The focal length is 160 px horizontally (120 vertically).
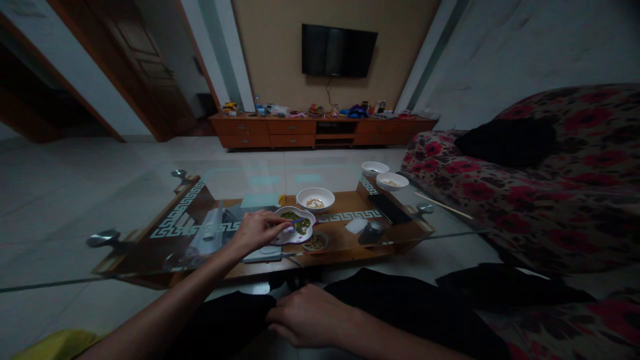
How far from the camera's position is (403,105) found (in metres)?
2.172

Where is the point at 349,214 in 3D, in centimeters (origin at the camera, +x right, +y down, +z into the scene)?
(10.5, 14.5, 50.8)

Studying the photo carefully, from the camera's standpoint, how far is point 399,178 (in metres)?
0.621

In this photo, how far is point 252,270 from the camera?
63.4cm

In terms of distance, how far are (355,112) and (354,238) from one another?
178.3cm

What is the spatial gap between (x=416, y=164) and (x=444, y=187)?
334 mm

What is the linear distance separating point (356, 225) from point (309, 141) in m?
1.487

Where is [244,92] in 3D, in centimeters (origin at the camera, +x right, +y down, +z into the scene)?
(-78.5, -127.0, 168.0)

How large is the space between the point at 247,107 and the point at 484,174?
2.245 meters

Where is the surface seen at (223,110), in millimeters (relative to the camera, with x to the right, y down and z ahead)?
(-983, -971, 1625)

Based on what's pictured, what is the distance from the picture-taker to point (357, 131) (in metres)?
1.968

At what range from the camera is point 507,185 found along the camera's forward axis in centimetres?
79.4

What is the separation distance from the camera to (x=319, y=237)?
72.7cm

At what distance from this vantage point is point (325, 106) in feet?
6.197

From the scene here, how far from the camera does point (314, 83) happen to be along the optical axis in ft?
5.940

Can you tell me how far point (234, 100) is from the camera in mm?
1693

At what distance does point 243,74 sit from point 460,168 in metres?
2.181
